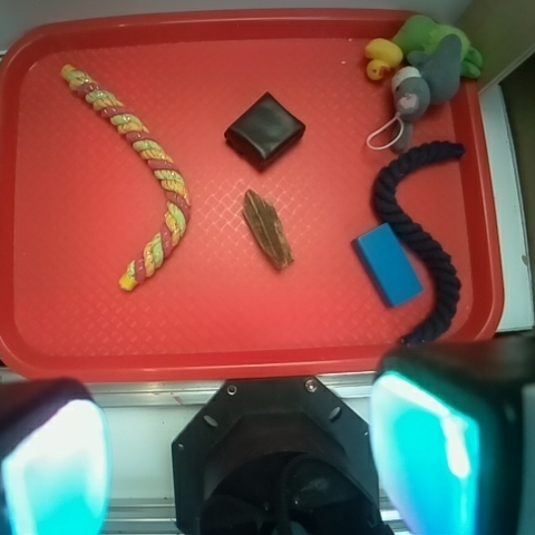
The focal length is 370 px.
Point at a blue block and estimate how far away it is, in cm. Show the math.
Location: (389, 263)
Opposite edges: (369, 231), (408, 301)
Span in pixels = sqrt((408 - 369)^2 + (301 - 231)^2) = 80 px
Real span: about 6.3 cm
Distance = focal length * real span / span in pixels = 370 * 6.3 / 80 = 29.1 cm
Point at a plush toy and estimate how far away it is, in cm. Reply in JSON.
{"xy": [427, 60], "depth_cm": 28.0}
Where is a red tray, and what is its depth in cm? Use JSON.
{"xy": [239, 336], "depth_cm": 28.6}
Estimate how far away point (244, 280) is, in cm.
29.0
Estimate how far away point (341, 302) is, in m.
0.291
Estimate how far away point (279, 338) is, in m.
0.287
